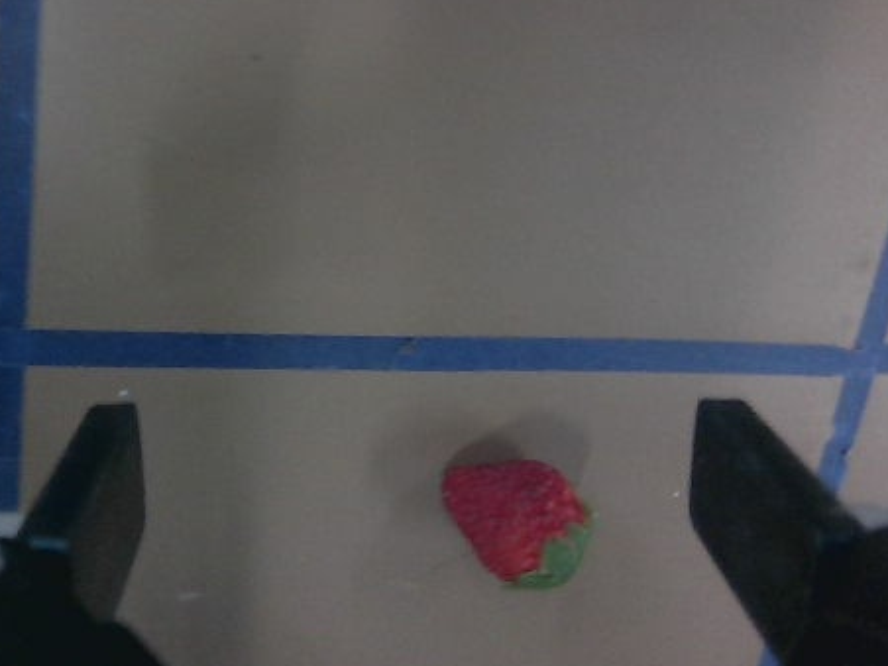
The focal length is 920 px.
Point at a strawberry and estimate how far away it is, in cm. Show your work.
Pixel: (525, 523)
Edges: (474, 547), (569, 484)
Size in pixels = √((569 - 474)² + (547 - 484)²) = 114 px
True size ≈ 3.0 cm
Depth = focal length · true size / size in pixels = 920 · 3.0 / 114 = 24.2 cm
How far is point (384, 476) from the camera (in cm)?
24.9
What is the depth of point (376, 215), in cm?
22.7
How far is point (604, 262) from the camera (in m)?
0.243
